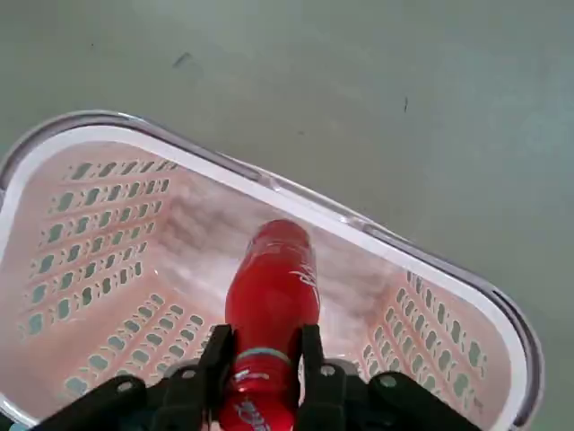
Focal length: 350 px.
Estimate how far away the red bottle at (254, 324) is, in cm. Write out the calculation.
Real span ≈ 3.3 cm
Edges: (226, 323), (301, 327)
Span in the image = √((301 − 226)² + (327 − 323)²) = 75 px
Depth = focal length × real span / span in the image = 350 × 3.3 / 75 = 15.4 cm
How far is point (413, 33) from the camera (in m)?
0.29
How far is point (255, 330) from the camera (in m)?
0.14
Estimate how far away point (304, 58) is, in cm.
30.0
